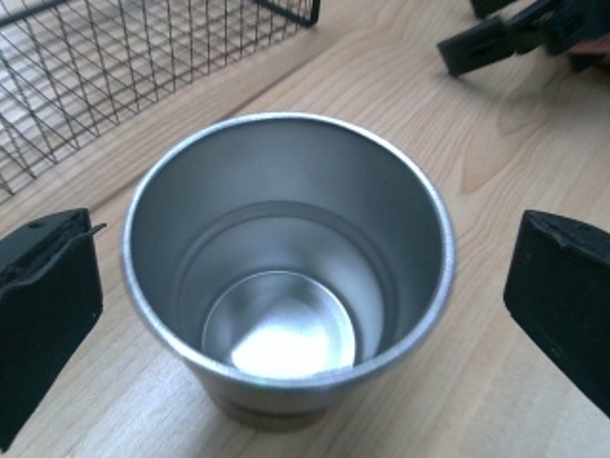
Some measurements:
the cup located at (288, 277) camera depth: 16.7 cm
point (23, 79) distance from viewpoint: 24.5 cm
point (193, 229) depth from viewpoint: 13.6 cm
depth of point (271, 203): 14.8 cm
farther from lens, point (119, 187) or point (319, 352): point (119, 187)
